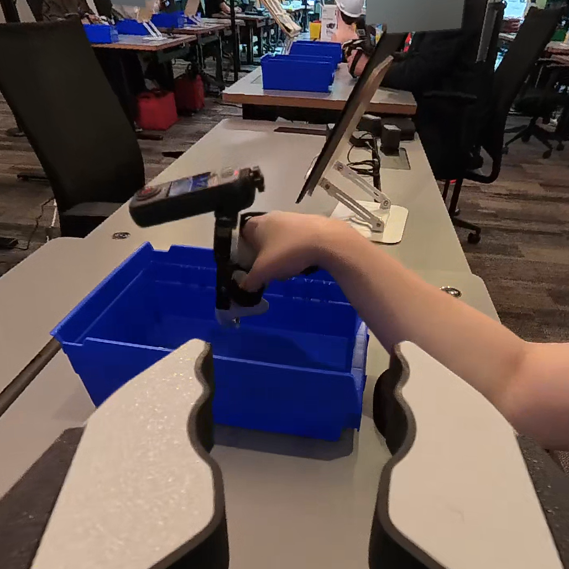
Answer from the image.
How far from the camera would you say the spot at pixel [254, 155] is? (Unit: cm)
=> 148.9 cm
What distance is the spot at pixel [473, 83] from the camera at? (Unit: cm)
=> 201.7 cm
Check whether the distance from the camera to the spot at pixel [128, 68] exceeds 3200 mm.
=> Yep
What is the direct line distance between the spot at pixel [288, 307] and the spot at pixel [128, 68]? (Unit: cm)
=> 474.9 cm
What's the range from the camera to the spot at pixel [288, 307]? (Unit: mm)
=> 590 mm
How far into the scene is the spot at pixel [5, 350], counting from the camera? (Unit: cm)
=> 55.9 cm
